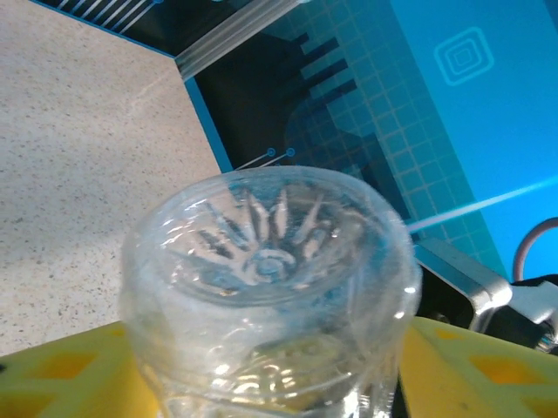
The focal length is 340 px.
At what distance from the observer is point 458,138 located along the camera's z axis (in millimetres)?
574

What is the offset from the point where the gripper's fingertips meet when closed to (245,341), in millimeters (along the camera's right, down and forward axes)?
(-8, -8, -27)

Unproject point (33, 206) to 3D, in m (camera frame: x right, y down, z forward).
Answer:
(-0.246, -0.002, 0.336)

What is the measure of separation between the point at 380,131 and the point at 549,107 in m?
0.252

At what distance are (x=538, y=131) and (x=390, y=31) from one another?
0.960 feet

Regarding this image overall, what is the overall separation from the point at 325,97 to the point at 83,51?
408 mm

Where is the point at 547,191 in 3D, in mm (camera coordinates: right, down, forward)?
(423, -27, 528)

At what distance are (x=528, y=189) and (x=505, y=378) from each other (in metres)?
0.593

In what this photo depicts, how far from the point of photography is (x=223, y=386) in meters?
0.064

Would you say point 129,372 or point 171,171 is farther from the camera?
point 171,171

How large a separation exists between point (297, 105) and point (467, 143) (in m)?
0.315

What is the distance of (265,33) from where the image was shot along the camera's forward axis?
2.211ft

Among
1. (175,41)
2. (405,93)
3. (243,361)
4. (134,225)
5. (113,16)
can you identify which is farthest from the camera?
(175,41)

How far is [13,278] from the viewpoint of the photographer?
299 millimetres

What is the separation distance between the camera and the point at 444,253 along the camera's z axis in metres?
0.143

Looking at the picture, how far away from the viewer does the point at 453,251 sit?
145 mm

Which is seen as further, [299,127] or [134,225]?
[299,127]

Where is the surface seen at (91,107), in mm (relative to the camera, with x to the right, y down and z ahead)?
(-251, -135, 451)

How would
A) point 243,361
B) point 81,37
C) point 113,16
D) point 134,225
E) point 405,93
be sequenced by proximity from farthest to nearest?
point 405,93
point 113,16
point 81,37
point 134,225
point 243,361

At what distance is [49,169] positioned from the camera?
14.41 inches

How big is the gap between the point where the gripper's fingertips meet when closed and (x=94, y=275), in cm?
34.1

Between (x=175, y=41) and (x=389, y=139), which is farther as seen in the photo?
(x=175, y=41)

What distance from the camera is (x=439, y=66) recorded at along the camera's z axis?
1.872ft

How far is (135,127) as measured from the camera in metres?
0.510

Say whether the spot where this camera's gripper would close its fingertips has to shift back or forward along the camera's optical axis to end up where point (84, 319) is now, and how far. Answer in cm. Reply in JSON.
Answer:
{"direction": "forward", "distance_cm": 24.5}

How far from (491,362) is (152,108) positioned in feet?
1.943

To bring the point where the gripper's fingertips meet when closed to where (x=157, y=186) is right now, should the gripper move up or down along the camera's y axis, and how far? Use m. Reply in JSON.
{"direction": "up", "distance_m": 0.067}
